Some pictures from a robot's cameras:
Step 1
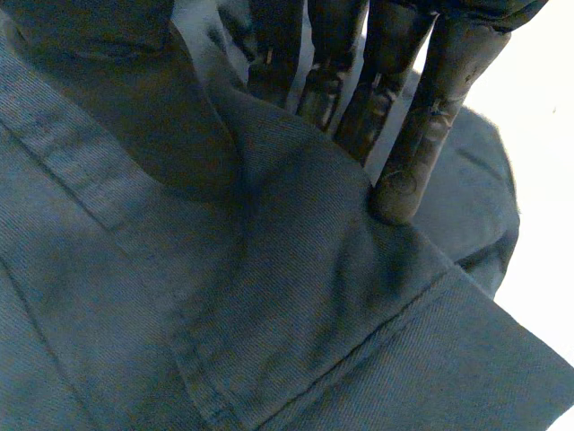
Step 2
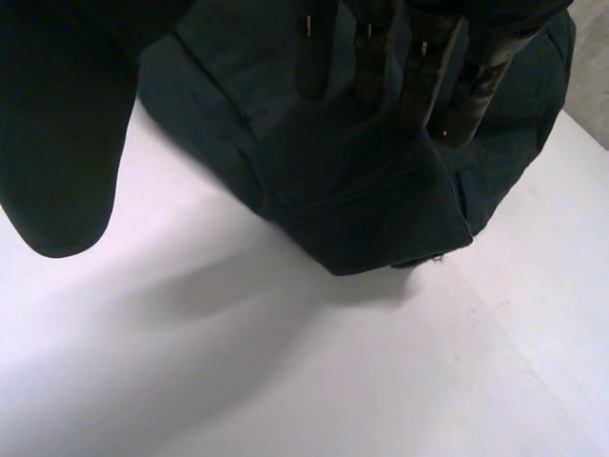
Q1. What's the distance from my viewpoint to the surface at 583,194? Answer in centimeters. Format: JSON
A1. {"value_cm": 52.3}

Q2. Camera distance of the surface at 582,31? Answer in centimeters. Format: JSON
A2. {"value_cm": 60.5}

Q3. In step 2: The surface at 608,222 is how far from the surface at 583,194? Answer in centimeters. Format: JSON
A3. {"value_cm": 4.9}

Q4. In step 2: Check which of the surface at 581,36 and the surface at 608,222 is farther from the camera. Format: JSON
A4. {"value": "surface at 581,36"}

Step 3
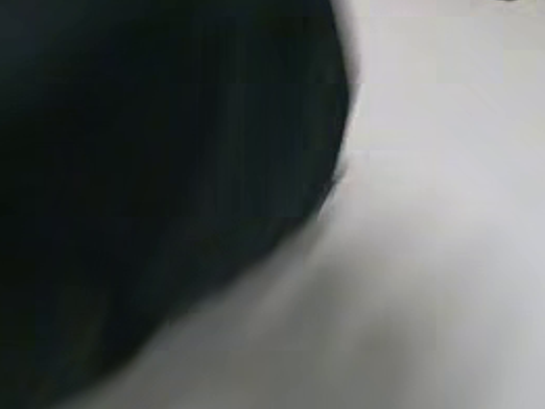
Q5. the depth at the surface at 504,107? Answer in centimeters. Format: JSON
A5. {"value_cm": 48.4}

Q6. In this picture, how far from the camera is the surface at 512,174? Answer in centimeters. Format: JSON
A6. {"value_cm": 43.6}

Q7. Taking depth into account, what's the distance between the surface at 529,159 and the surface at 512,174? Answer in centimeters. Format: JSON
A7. {"value_cm": 1.9}

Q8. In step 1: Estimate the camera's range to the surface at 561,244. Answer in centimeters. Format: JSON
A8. {"value_cm": 52.4}

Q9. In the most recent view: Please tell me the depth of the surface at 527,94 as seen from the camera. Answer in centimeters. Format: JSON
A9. {"value_cm": 49.9}

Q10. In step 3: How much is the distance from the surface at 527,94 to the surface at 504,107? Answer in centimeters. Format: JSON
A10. {"value_cm": 2.4}

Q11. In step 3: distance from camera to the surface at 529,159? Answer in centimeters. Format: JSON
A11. {"value_cm": 44.8}

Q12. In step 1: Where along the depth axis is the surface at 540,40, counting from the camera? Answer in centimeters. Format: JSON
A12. {"value_cm": 51.8}

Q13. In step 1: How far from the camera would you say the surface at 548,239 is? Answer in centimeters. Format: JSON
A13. {"value_cm": 52.9}

